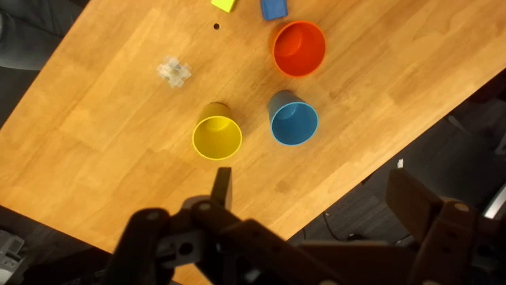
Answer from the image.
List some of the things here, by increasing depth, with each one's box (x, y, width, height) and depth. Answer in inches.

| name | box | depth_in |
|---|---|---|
| red cup | [270, 21, 56, 57] | 19.0 |
| yellow cup | [193, 103, 49, 57] | 20.6 |
| blue cup | [268, 91, 51, 55] | 20.9 |

